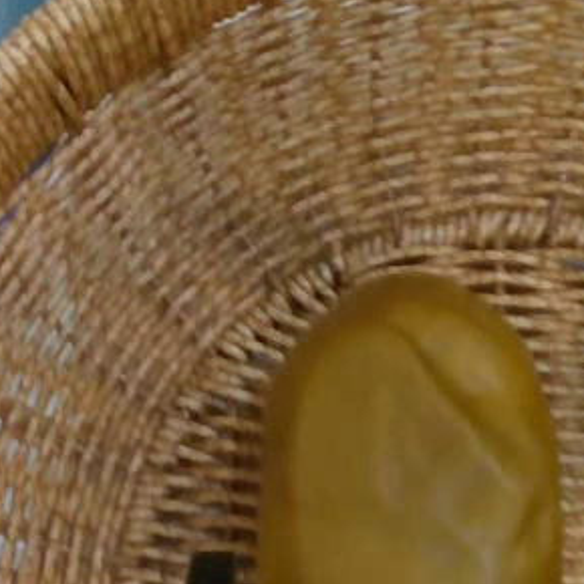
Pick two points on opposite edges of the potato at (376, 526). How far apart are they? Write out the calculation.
Physical size ≈ 4.9 cm
Endpoints: (260, 526), (560, 526)
Size in pixels = 560 - 260 = 300 px
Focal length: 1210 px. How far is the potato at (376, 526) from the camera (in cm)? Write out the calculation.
Depth = focal length * physical size / size in pixels = 1210 * 4.9 / 300 = 19.8 cm
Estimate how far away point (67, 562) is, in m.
0.249
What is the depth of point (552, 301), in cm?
26.5
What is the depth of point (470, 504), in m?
0.196
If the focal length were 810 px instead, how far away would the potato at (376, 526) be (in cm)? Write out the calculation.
Depth = focal length * physical size / size in pixels = 810 * 4.9 / 300 = 13.2 cm
